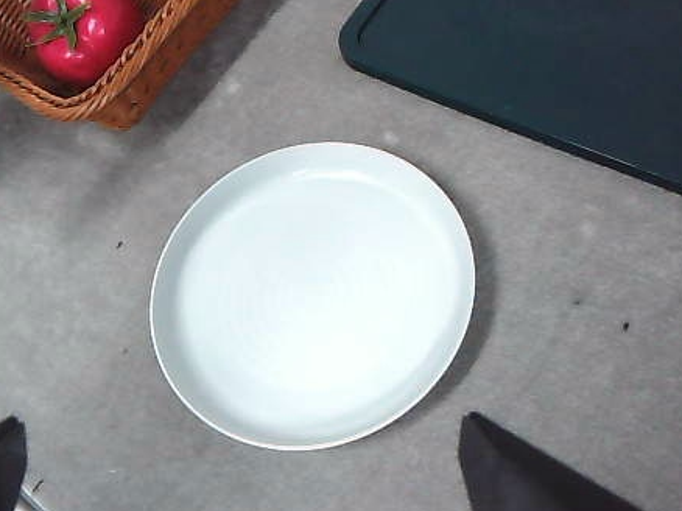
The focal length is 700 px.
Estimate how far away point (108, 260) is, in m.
0.467
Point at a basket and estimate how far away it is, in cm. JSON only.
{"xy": [145, 44], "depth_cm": 45.0}
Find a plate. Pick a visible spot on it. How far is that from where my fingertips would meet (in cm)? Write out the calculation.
Where the fingertips would meet: at (248, 437), depth ≈ 12.3 cm
Plate: at (312, 295), depth ≈ 40.2 cm
Ahead = object depth − fingertip depth = 40.2 − 12.3 = 27.9 cm
Right of the fingertips ≈ 3.9 cm
Down from the fingertips ≈ -1.5 cm
Total distance = √(ahead² + right² + down²) = √(27.9² + 3.9² + (-1.5)²) = 28.2 cm
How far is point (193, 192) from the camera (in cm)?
46.8
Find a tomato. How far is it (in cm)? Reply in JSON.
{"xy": [81, 22], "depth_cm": 48.8}
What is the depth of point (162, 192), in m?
0.477
